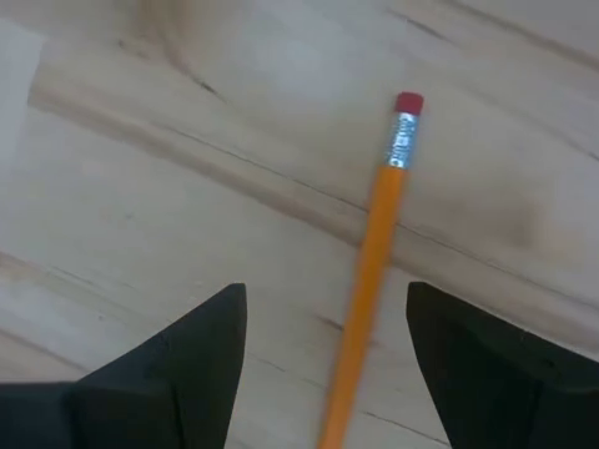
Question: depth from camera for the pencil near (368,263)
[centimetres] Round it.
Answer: 12 centimetres

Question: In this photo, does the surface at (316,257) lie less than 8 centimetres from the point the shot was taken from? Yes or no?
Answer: no

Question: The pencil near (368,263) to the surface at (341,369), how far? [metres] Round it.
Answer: 0.04 metres

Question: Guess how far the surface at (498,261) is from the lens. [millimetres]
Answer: 120 millimetres

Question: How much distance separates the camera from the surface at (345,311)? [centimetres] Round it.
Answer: 13 centimetres

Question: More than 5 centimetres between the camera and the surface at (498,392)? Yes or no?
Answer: yes

